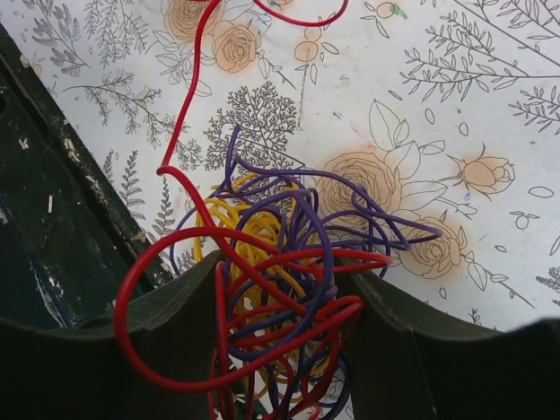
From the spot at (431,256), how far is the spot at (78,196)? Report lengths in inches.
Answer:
approximately 8.9 in
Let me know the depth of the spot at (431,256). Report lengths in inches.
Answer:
approximately 6.1 in
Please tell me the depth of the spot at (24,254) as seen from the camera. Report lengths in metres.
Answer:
approximately 0.252 m
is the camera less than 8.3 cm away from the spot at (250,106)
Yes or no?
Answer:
no
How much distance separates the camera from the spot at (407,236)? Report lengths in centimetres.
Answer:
approximately 15.8 cm
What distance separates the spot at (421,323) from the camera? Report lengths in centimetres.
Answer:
approximately 7.3 cm
